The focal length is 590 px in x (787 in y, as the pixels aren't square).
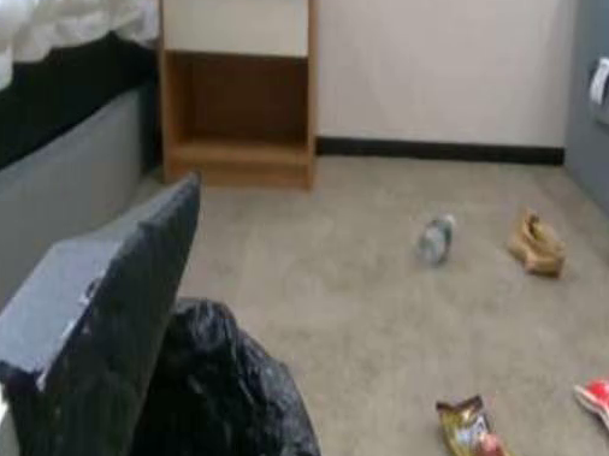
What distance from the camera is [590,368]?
0.91 meters

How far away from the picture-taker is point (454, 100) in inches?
73.46

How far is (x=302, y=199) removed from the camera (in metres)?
1.58

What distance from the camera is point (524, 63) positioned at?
1822 mm

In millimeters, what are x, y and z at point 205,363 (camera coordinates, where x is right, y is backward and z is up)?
(-66, -419, -70)

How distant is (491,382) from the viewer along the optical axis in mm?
892

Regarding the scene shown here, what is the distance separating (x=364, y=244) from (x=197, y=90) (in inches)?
30.94

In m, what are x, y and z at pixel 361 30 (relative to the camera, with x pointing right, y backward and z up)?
(0.187, -1.845, 0.469)

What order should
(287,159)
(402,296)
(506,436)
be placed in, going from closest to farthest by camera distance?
(506,436) → (402,296) → (287,159)

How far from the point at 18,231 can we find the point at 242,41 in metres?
0.72

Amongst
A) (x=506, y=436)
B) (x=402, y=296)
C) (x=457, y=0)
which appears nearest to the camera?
(x=506, y=436)

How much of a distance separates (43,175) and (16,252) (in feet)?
0.41

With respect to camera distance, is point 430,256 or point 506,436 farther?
point 430,256

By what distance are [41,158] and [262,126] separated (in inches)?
33.91

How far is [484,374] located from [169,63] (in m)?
1.06

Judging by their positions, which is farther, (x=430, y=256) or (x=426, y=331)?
(x=430, y=256)

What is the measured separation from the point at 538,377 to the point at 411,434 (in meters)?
0.25

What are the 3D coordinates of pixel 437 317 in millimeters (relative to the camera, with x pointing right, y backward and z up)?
(246, -1057, -122)

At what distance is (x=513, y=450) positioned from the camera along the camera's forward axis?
0.76 meters

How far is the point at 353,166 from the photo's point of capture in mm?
1819

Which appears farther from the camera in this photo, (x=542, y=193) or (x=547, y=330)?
(x=542, y=193)

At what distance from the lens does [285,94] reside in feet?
6.00

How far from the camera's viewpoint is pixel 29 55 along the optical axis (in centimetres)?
95.0
